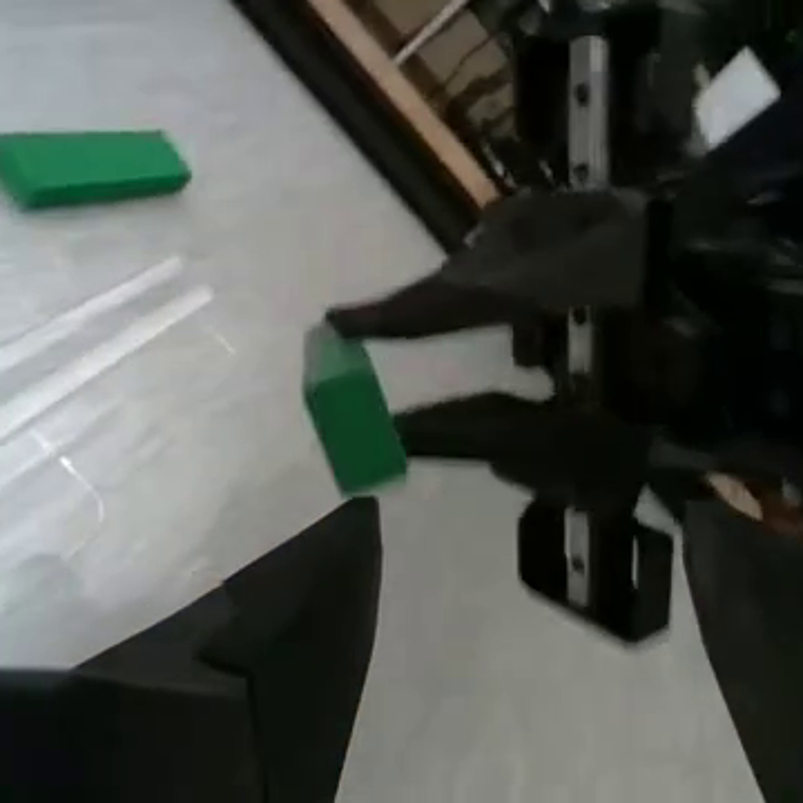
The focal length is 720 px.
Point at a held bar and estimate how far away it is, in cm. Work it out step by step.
Pixel: (351, 411)
Edge pixels: (310, 420), (383, 392)
Size in the image = √((383 − 310)² + (420 − 392)²) = 78 px
Real size ≈ 1.6 cm
Depth = focal length × real size / size in the image = 720 × 1.6 / 78 = 14.8 cm
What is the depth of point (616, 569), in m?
0.22
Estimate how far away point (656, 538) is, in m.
0.22
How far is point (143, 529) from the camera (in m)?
0.28
